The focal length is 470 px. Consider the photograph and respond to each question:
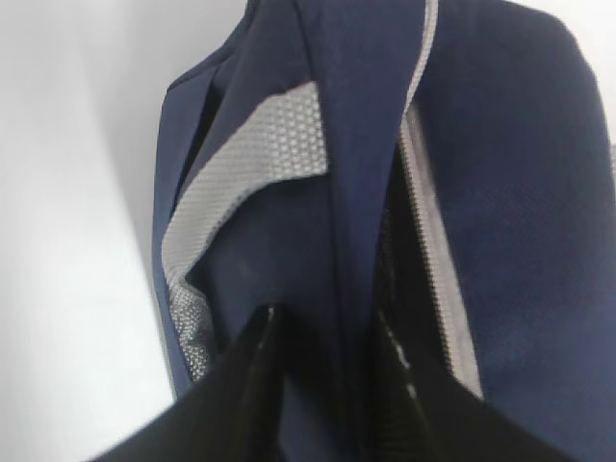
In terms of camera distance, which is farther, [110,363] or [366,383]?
[110,363]

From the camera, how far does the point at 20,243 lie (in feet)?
0.885

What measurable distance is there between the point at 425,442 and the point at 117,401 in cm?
26.9

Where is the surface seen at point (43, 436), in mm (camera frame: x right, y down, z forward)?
(-153, 128, 276)

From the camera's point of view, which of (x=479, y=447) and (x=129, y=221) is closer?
(x=479, y=447)

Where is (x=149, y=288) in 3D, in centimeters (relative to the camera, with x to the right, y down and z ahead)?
(-9.6, 4.4, 28.8)

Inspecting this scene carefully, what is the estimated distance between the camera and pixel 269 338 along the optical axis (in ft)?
0.320

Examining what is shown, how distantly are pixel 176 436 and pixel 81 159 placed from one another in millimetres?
246

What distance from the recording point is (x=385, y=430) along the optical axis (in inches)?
3.61

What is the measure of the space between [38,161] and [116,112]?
5.1 centimetres

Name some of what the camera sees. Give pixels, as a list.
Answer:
- bag [500, 192]

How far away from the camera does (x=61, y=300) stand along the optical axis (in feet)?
0.906

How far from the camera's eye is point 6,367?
27.0 centimetres

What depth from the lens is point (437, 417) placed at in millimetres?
71

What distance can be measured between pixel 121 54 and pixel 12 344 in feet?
0.580

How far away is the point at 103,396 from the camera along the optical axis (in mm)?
284

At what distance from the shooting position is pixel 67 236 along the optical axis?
275 millimetres

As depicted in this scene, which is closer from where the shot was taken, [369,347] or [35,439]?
[369,347]
